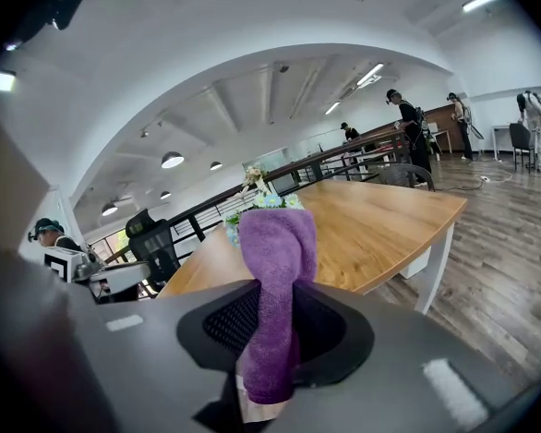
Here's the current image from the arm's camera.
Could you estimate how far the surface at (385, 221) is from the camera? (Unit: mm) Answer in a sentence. The z-distance from the camera to the surface at (385, 221) is 300 millimeters.
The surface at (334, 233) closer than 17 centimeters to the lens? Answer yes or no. No
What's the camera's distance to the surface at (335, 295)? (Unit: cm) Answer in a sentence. In this image, the depth of the surface at (335, 295) is roughly 7 centimeters.
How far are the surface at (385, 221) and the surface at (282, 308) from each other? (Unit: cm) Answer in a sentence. The vector from the surface at (385, 221) to the surface at (282, 308) has a length of 36 centimeters.
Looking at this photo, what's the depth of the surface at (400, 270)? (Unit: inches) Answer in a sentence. The surface at (400, 270) is at a depth of 7 inches.
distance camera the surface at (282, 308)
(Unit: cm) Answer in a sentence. The camera sees the surface at (282, 308) at a depth of 10 centimeters.
